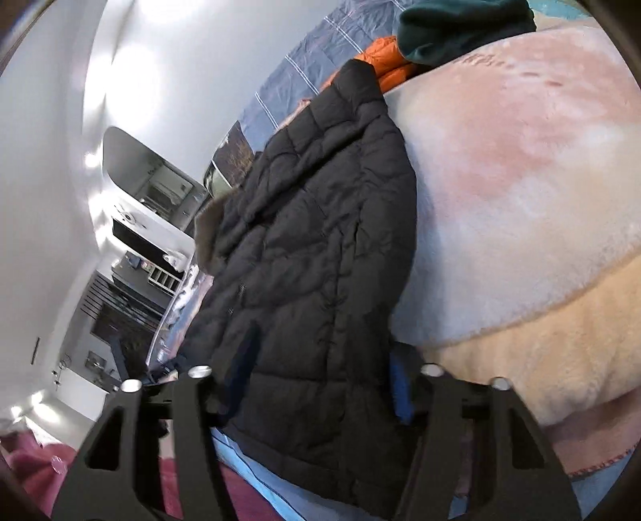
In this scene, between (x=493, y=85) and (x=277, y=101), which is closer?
(x=493, y=85)

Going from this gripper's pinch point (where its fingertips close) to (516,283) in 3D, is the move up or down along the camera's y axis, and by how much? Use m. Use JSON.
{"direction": "up", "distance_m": 0.026}

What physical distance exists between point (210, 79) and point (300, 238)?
5.634ft

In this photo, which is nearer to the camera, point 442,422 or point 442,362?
point 442,422

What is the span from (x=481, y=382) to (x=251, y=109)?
156.8 cm

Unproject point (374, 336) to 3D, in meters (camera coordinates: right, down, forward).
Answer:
(0.025, 0.034, 0.106)

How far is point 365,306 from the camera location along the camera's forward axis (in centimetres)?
11.4

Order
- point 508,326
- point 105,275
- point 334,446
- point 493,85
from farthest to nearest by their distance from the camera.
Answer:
1. point 105,275
2. point 493,85
3. point 334,446
4. point 508,326

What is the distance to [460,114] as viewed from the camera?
16.2 cm

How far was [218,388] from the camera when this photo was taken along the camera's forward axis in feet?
0.244

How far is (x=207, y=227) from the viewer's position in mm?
706

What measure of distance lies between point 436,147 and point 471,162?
0.046m

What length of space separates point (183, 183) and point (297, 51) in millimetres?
3676

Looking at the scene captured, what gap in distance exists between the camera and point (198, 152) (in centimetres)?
178.4

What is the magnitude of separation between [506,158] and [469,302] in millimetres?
94

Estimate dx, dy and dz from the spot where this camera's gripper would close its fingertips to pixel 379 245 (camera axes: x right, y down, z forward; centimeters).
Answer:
(3.3, -4.5, 0.1)

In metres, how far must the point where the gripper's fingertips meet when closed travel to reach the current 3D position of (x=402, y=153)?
0.145

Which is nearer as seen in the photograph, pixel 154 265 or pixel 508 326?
pixel 508 326

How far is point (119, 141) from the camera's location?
7.805ft

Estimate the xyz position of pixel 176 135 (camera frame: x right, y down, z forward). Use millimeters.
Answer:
(-1202, -1065, 1665)

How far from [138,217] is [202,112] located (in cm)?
234.6

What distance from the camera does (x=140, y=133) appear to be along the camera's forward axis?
65.31 inches

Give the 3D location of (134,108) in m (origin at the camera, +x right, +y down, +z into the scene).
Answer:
(-1.631, -1.362, 1.428)

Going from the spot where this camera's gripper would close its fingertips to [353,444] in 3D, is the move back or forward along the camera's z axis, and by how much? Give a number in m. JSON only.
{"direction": "back", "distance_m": 0.041}

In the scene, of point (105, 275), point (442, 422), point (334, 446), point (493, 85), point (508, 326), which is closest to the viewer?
point (442, 422)

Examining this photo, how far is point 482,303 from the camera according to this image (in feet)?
0.309

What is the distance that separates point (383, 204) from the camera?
0.475 feet
